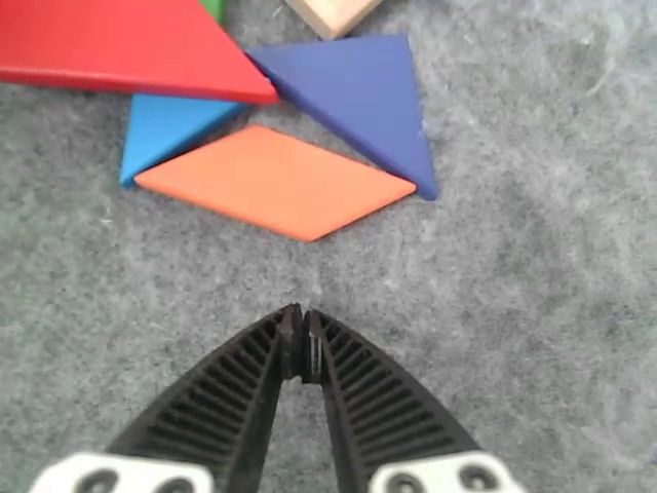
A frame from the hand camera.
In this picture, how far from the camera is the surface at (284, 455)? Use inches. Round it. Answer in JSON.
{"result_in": 5}
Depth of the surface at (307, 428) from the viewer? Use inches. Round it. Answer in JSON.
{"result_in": 5}
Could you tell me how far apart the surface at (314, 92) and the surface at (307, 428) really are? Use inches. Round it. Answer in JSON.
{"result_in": 4}
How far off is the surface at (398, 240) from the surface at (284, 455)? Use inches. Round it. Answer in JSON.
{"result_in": 3}
